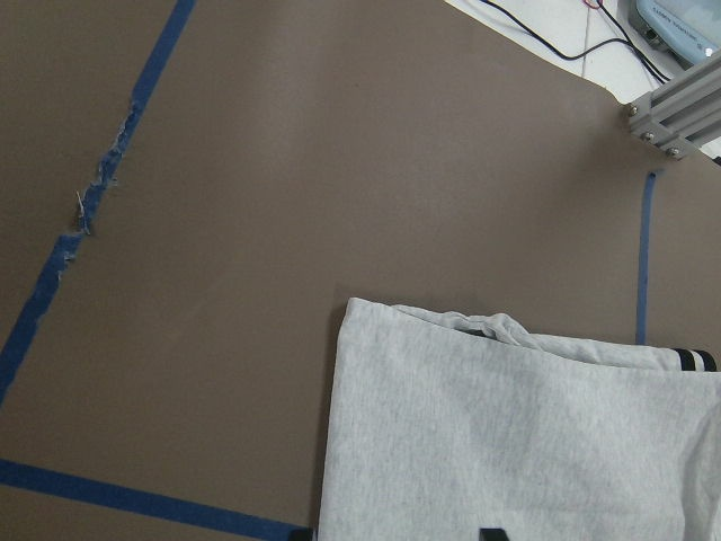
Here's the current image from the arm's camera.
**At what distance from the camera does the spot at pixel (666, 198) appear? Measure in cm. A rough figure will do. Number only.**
47

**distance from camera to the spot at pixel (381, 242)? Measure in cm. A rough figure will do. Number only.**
34

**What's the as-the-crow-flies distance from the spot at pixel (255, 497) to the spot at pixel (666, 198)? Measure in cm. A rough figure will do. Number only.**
43

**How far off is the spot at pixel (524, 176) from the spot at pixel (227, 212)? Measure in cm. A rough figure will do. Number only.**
23

